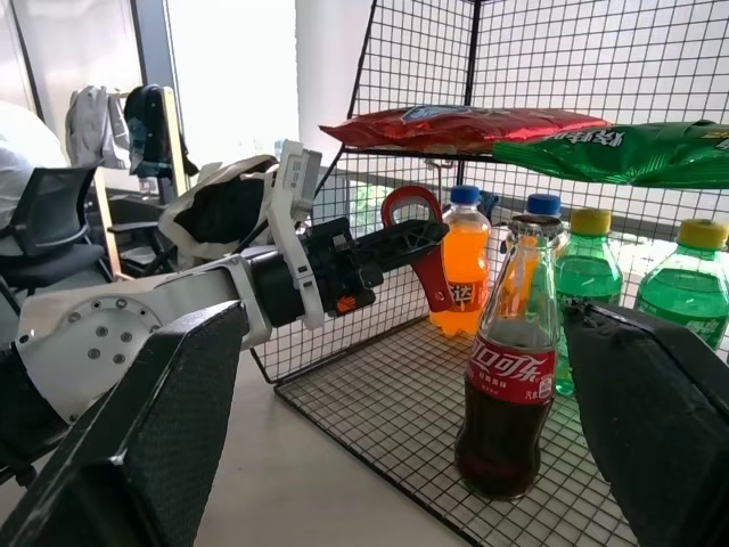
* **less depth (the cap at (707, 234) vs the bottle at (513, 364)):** bottle
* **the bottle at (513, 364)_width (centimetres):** 4.7
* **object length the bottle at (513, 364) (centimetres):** 17.6
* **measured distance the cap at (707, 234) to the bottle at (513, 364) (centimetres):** 17.5
